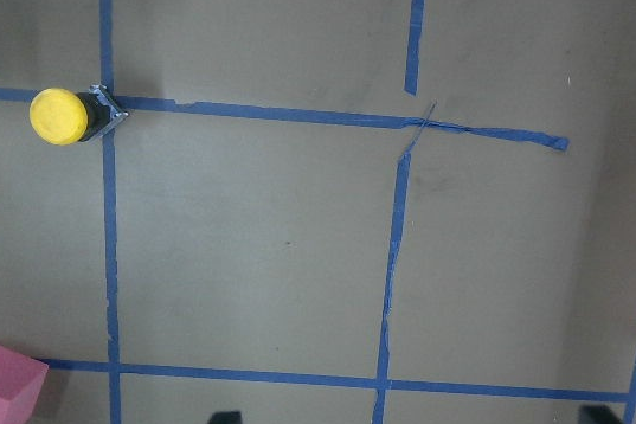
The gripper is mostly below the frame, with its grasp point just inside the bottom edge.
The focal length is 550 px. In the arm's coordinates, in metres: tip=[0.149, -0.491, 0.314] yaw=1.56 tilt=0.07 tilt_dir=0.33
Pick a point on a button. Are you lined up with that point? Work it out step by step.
Button: at (64, 115)
Where the gripper would land: (373, 228)
Offset right in the image: about -0.210 m
Offset up in the image: about 0.097 m
Image right, in the arm's axes = (cos(yaw), sin(yaw)) = (cos(1.56), sin(1.56)) = (0.011, 1.000)
Image up, in the arm's axes = (-sin(yaw), cos(yaw)) = (-1.000, 0.011)
Move = offset right * image right + offset up * image up = -0.210 * (0.011, 1.000) + 0.097 * (-1.000, 0.011) = (-0.099, -0.209) m
Target = tip + move = (0.149, -0.491) + (-0.099, -0.209) = (0.050, -0.700) m
Distance to move = sqrt((-0.099)^2 + (-0.209)^2) = 0.231 m
Lined up (within 0.02 m)? 0.231 >= 0.02, so no
